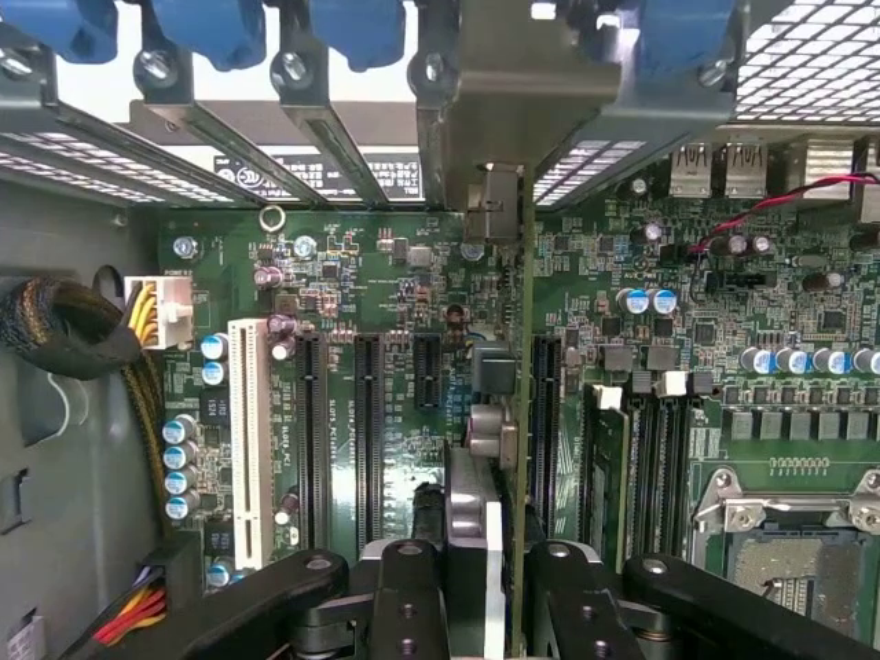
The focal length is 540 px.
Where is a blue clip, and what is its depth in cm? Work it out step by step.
Location: (222, 29)
Edges: (165, 35), (266, 35)
Apparent size = 266 − 165 = 101 px
Physical size ≈ 1.2 cm
Depth = focal length × physical size / apparent size = 540 × 1.2 / 101 = 6.4 cm
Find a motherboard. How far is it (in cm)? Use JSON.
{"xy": [371, 277], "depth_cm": 18.9}
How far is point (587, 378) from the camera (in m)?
0.193
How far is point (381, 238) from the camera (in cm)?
18.8
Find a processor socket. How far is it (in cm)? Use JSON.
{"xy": [798, 521], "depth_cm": 19.7}
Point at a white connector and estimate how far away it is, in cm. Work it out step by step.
Location: (162, 310)
Edges: (158, 277), (158, 348)
Apparent size = 348 − 277 = 71 px
Physical size ≈ 2.2 cm
Depth = focal length × physical size / apparent size = 540 × 2.2 / 71 = 16.7 cm
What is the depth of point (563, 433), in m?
0.194
